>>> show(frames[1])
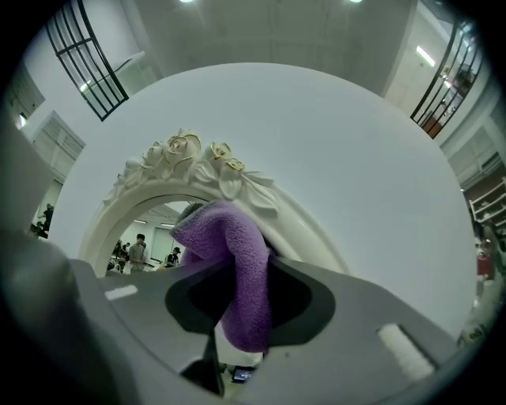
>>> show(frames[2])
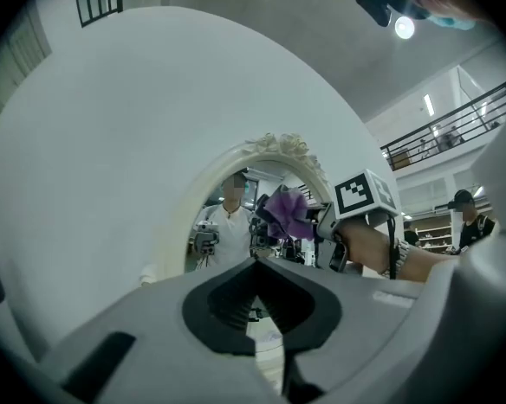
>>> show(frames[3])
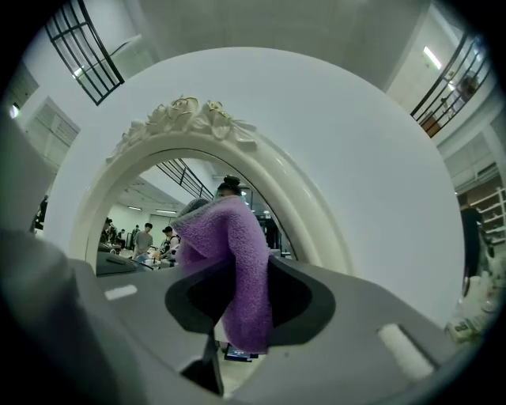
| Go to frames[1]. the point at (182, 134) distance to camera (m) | 0.138 |
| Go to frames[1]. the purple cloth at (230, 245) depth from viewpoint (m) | 0.096 |
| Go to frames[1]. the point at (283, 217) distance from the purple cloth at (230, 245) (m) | 0.054 |
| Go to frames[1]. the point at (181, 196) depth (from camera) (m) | 0.152 |
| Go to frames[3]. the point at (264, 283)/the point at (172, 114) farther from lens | point at (172, 114) |
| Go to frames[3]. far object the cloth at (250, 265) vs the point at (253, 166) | point at (253, 166) |
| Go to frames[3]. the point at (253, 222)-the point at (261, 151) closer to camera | point at (253, 222) |
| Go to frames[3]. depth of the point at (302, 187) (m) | 0.113 |
